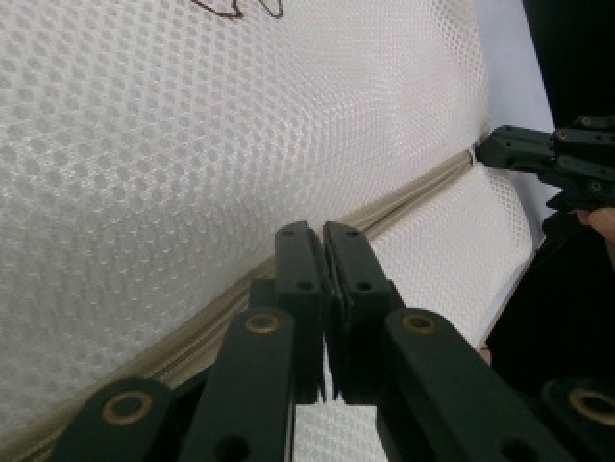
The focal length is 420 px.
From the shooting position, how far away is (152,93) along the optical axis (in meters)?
0.111

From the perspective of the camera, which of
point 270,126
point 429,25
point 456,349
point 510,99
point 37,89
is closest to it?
point 456,349

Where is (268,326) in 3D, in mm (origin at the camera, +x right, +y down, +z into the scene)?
(-7, 17, 72)

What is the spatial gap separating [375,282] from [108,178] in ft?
0.225

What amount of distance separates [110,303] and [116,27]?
2.81 inches

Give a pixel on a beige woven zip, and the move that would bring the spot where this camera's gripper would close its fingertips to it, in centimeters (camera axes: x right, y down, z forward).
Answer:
(408, 197), offset (4.8, -2.4, 9.4)

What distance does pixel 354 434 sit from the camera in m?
0.156

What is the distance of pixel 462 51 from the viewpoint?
264 mm

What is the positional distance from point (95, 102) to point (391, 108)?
0.141 m

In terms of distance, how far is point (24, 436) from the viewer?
0.273ft

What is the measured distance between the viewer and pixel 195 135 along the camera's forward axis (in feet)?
0.388

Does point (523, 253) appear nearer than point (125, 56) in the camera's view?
No

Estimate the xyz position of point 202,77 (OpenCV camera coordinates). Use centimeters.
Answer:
(-3.2, -4.6, 12.3)

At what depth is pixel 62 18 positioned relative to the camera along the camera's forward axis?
0.315 feet

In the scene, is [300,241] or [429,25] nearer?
[300,241]

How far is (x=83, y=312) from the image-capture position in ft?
0.308

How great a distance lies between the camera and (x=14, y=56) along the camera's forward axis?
0.287 feet
